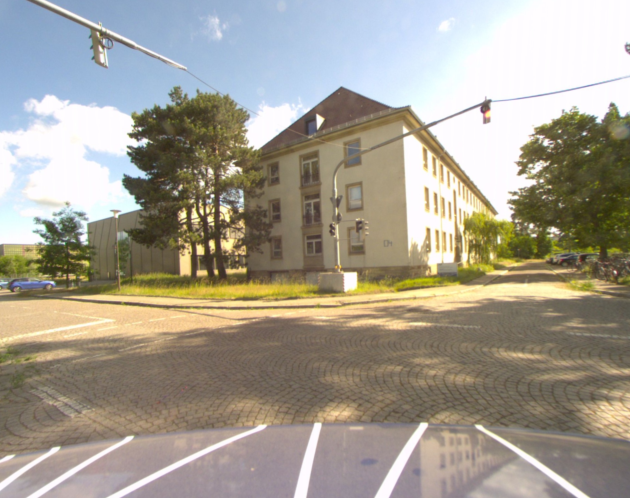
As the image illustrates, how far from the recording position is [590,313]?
840 cm

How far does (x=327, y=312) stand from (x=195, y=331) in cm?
516

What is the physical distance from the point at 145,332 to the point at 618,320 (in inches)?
469

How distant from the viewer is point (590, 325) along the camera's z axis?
6959 millimetres

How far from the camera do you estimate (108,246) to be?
1996 inches

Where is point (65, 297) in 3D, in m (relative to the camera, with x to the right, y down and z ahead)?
(-17.24, 3.36, 21.75)

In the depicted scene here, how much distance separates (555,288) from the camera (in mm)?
15132

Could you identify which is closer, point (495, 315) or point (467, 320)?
point (467, 320)

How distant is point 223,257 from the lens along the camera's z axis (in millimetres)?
23789

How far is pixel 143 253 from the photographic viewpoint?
145 feet

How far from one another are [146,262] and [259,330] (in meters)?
41.7

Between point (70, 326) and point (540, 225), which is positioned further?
point (540, 225)

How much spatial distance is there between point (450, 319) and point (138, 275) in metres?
38.4

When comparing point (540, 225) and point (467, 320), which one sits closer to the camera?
point (467, 320)

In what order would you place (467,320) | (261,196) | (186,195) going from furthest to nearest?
(261,196) > (186,195) > (467,320)

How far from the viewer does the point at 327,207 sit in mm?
26499

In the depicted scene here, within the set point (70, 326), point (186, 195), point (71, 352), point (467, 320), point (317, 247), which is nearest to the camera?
point (71, 352)

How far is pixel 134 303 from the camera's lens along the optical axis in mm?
15474

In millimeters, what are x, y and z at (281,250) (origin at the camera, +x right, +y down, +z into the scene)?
(-3139, 223, 29655)

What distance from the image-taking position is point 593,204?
81.0 ft

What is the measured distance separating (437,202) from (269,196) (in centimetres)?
1599

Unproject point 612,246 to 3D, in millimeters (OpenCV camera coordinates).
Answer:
(21569, -144, 22522)

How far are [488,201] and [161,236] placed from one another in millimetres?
56844
